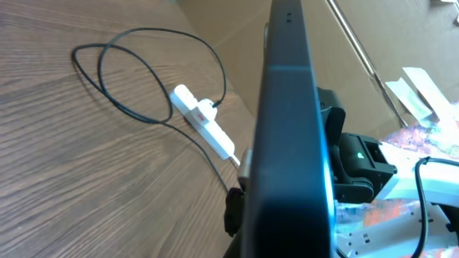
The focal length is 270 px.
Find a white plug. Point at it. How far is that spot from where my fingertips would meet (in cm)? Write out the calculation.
Where the fingertips would meet: at (265, 227), depth ≈ 9.5 cm
White plug: at (199, 111), depth ≈ 60.5 cm
Ahead = object depth - fingertip depth = 60.5 - 9.5 = 51.0 cm
Right of the fingertips ≈ -15.2 cm
Down from the fingertips ≈ -7.9 cm
Distance = √(ahead² + right² + down²) = √(51.0² + (-15.2)² + (-7.9)²) = 53.8 cm
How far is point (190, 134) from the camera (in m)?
0.607
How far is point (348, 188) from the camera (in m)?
0.295
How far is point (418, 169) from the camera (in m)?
0.327
